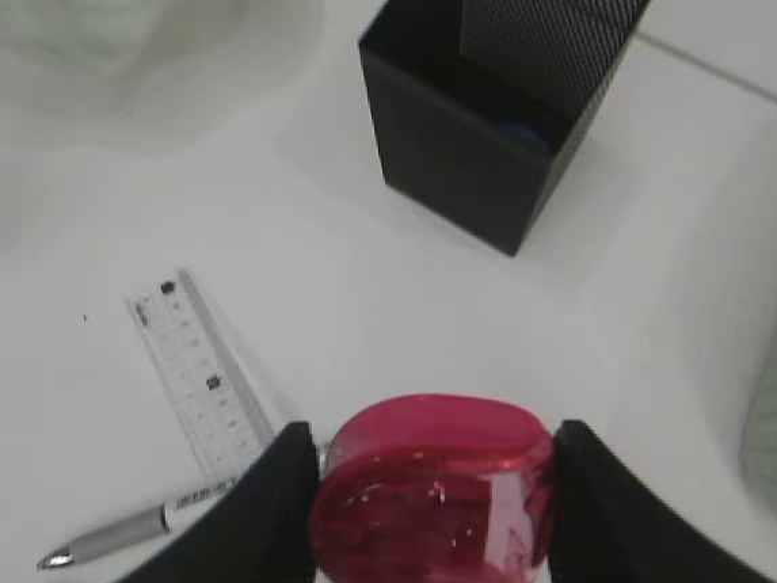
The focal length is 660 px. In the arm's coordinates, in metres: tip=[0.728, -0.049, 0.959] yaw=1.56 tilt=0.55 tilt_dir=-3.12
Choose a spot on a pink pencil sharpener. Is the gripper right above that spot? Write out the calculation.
Pink pencil sharpener: pixel (435, 505)
Where the gripper would land: (430, 439)
Offset right in the picture ≈ 0.001 m
Offset up in the picture ≈ -0.008 m
Picture right, in the arm's axes = (cos(yaw), sin(yaw)) = (cos(1.56), sin(1.56)) = (0.011, 1.000)
Picture up, in the arm's axes = (-sin(yaw), cos(yaw)) = (-1.000, 0.011)
Move = offset right × picture right + offset up × picture up = 0.001 × (0.011, 1.000) + (-0.008) × (-1.000, 0.011) = (0.008, 0.001) m
Target = tip + move = (0.728, -0.049) + (0.008, 0.001) = (0.736, -0.048) m
Distance to move = √(0.008² + 0.001²) = 0.008 m
Lined up (within 0.02 m)? 0.008 < 0.02, so yes
